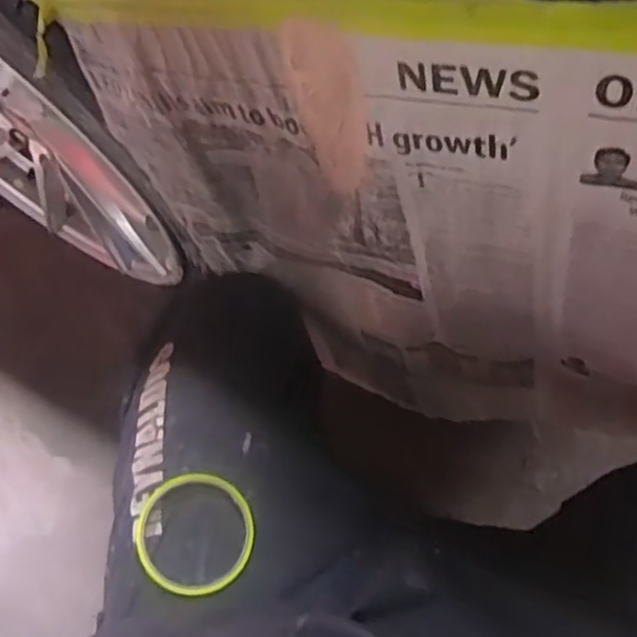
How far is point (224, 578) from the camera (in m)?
0.526
